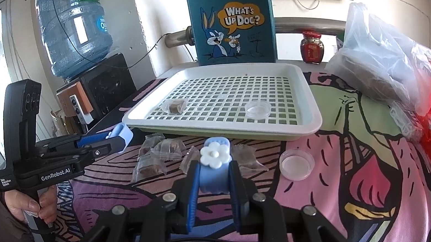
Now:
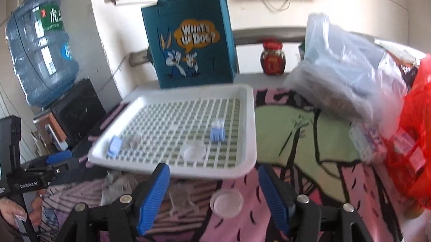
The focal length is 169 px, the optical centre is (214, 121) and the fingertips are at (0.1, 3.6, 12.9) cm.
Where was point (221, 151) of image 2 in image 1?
[280, 117]
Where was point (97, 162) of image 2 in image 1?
[137, 123]
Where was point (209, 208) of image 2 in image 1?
[277, 170]
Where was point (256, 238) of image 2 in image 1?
[330, 200]
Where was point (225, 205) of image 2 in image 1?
[293, 167]
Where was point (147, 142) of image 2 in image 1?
[194, 108]
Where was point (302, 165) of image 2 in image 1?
[357, 134]
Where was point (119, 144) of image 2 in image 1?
[164, 106]
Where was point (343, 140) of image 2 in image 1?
[385, 118]
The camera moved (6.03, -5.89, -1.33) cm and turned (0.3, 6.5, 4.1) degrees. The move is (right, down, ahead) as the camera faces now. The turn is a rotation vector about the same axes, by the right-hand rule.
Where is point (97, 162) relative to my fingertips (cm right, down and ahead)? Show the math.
In image 1: (137, 123)
Lens distortion: too large to triangulate
Estimated depth ≈ 24.8 cm
Right of the camera ≈ -21.2 cm
Down from the camera ≈ 7.4 cm
From the fingertips = (right, down, depth) - fingertips = (-21.2, 7.4, 24.8) - (0.1, 3.6, 12.9) = (-21.3, 3.8, 11.9) cm
Is that point where the fingertips would close? no
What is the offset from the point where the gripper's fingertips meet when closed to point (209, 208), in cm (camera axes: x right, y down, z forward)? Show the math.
In image 1: (277, 170)
Lens distortion: too large to triangulate
Estimated depth ≈ 19.6 cm
Right of the camera ≈ -0.6 cm
Down from the camera ≈ 11.2 cm
From the fingertips = (right, down, depth) - fingertips = (-0.6, 11.2, 19.6) - (0.1, 3.6, 12.9) = (-0.7, 7.6, 6.7) cm
Is that point where the fingertips would close? no
